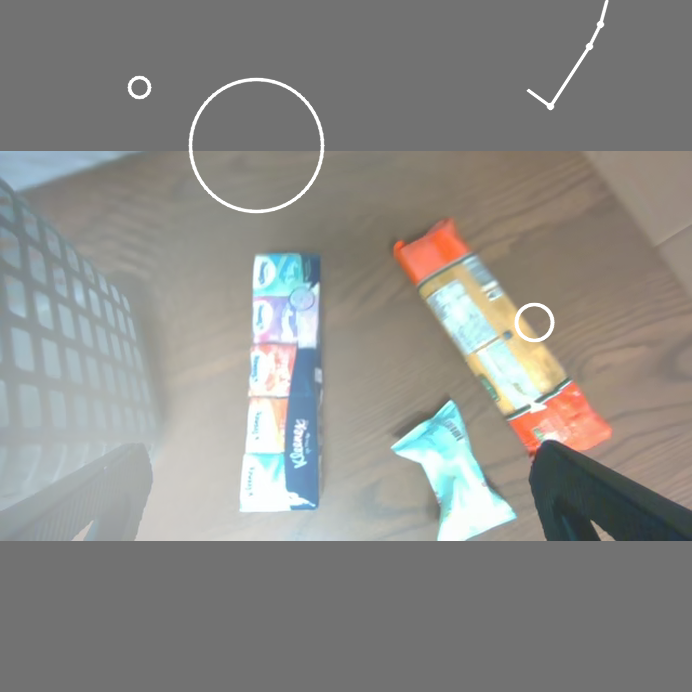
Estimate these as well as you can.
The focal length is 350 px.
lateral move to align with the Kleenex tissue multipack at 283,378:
Left by 6.0 centimetres
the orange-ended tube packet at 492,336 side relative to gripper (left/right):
Right
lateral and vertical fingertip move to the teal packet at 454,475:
Right by 10.7 centimetres; down by 18.5 centimetres
